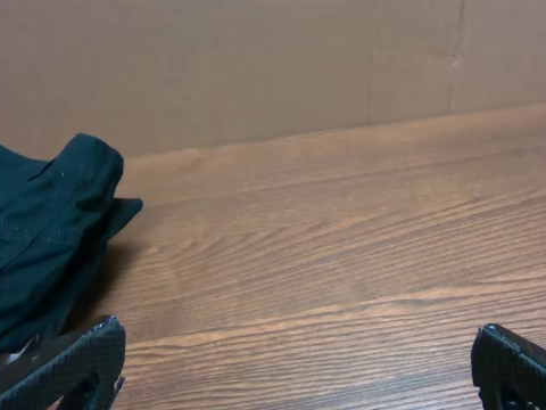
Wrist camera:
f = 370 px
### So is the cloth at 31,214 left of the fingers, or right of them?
left

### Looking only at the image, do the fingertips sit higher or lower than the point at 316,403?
higher

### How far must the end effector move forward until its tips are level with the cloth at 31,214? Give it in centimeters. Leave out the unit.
15.8

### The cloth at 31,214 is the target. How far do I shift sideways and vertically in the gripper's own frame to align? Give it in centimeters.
left 19.1 / down 4.7

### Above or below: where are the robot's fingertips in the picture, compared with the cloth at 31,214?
below

